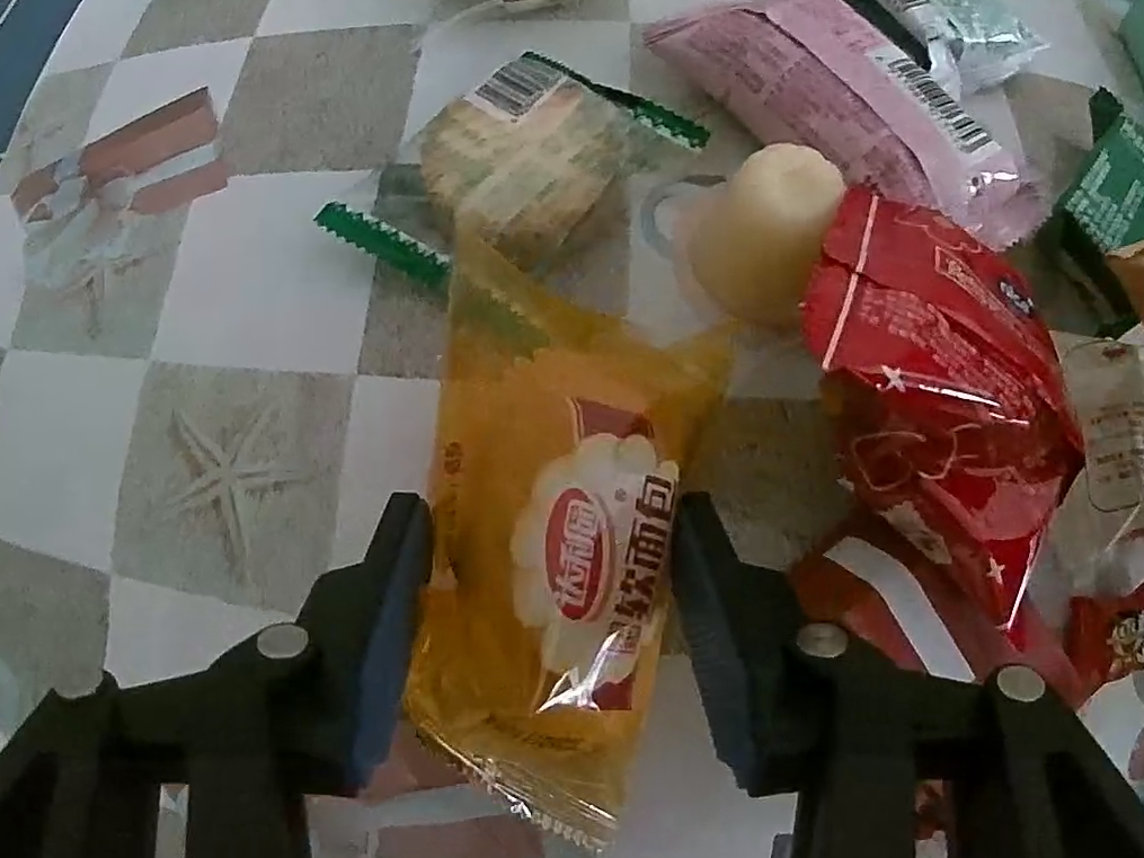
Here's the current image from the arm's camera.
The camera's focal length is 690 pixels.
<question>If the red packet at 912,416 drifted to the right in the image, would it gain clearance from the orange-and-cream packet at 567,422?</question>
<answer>Yes</answer>
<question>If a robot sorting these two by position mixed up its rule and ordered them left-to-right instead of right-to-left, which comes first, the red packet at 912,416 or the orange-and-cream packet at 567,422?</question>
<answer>The orange-and-cream packet</answer>
